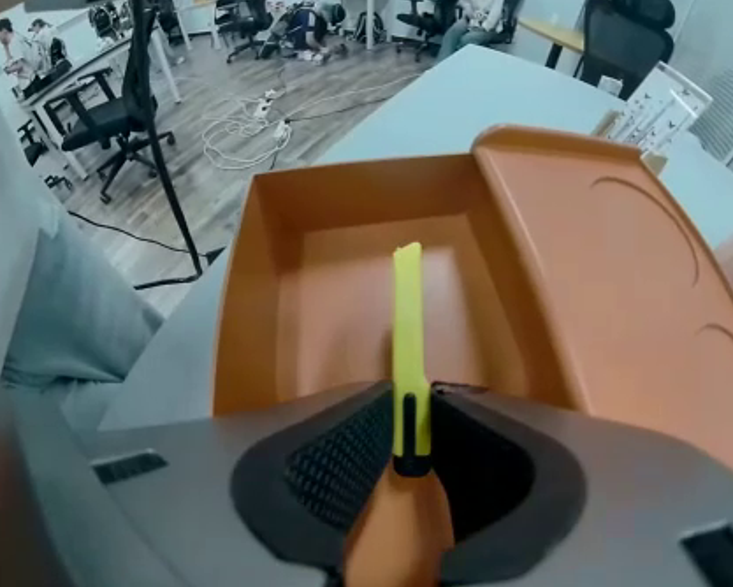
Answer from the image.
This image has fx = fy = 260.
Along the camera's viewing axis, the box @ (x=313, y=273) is 169 millimeters out.
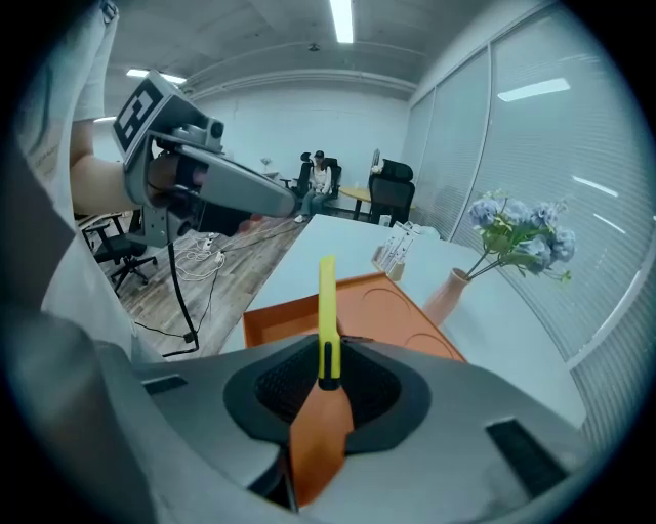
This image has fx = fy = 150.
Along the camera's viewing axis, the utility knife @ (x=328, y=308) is 117 millimeters out.
